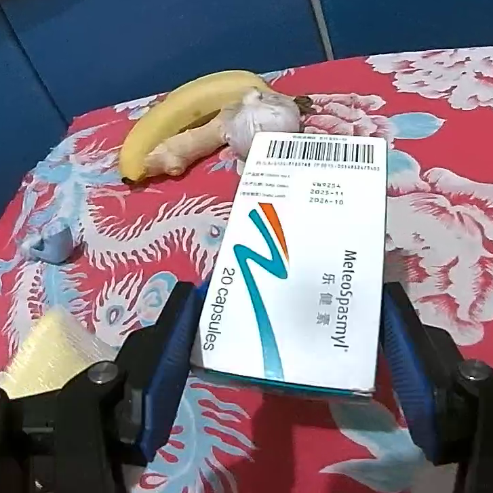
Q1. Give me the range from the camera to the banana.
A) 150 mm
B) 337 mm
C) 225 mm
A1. B

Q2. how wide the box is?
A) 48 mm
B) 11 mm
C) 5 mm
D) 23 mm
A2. A

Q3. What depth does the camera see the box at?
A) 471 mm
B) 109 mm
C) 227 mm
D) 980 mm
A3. B

